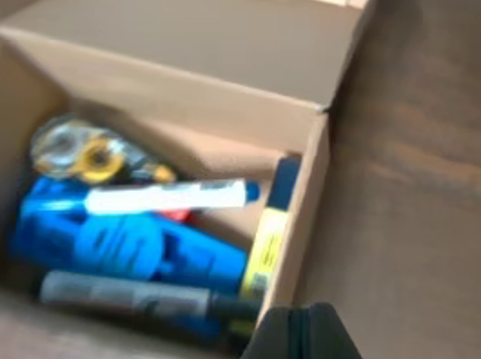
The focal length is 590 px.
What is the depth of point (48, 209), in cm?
36.3
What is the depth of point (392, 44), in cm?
41.1
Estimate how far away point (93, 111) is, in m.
0.40
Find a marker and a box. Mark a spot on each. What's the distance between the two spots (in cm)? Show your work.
Marker: pixel (115, 200), depth ≈ 35.0 cm
Box: pixel (175, 22), depth ≈ 35.0 cm
Difference across the image ≈ 11.2 cm
Depth difference = 35.0 - 35.0 = 0.0 cm
Total distance = √(difference across the image² + depth difference²) = √(11.2² + 0.0²) = 11.2 cm
